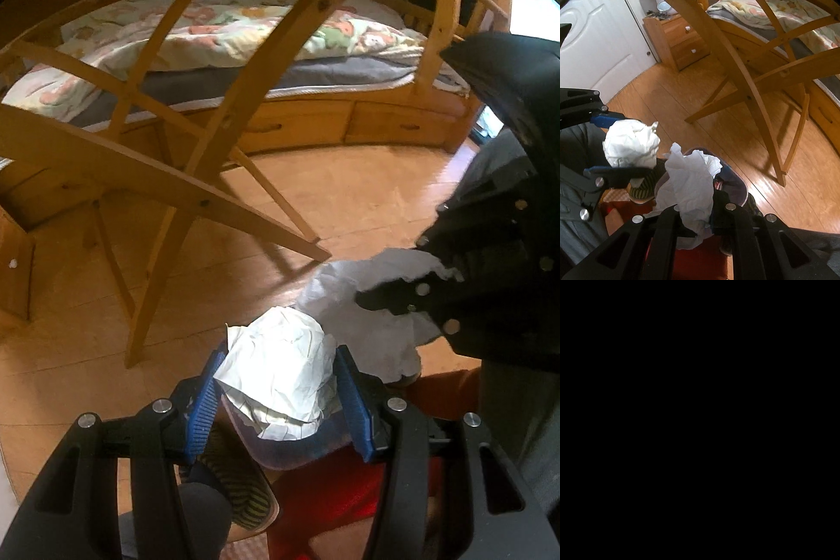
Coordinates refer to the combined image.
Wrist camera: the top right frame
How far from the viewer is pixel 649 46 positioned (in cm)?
89.2

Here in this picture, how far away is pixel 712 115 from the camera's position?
77.4 cm

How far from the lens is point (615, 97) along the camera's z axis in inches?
40.95

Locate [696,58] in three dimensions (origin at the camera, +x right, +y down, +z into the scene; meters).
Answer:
(-0.029, -0.713, 0.997)

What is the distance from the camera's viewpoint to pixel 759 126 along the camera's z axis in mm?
340

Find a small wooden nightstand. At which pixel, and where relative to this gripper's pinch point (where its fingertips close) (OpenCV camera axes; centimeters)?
(682, 41), offset (-12.8, -78.7, 65.6)

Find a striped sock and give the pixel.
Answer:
(642, 189)

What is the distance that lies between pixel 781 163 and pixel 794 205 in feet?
1.008

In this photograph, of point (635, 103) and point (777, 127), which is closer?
point (777, 127)

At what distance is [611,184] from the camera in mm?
86

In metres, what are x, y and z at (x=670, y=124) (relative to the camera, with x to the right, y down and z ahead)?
(-0.183, -0.095, 0.802)

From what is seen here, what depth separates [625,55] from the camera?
81.7 centimetres

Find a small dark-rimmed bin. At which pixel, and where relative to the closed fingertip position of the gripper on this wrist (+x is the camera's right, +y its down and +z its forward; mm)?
[736, 189], offset (120, 118, 275)

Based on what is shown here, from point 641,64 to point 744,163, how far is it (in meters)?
1.177

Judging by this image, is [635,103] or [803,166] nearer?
[803,166]

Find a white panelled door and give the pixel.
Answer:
(598,49)

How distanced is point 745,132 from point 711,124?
201 millimetres

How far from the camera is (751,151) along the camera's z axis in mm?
653

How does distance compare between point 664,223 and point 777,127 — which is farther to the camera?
point 777,127

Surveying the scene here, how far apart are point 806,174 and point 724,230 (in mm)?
756

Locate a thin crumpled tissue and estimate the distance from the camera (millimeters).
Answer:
(691, 183), 83 millimeters

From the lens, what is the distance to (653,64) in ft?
3.572
